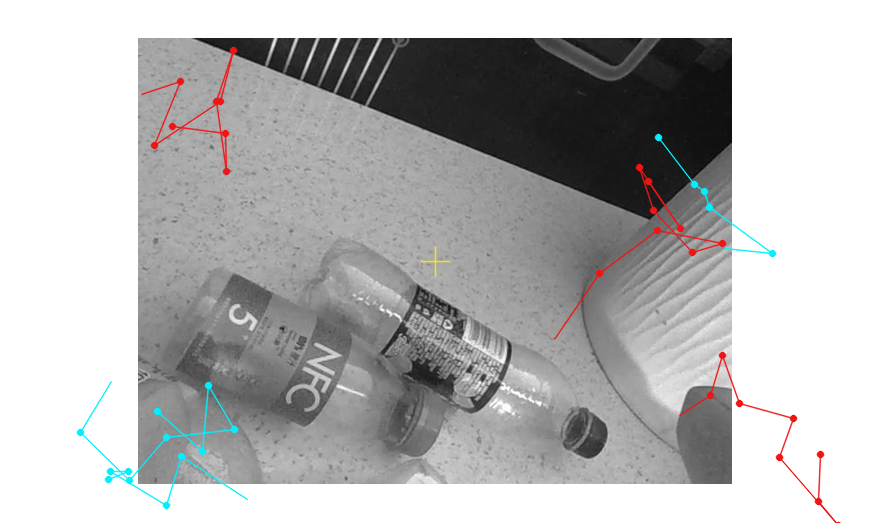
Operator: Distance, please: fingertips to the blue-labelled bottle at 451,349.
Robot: Roughly 9.0 inches
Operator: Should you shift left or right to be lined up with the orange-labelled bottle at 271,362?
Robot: Left
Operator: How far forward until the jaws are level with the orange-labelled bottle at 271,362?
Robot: Roughly 5.0 inches
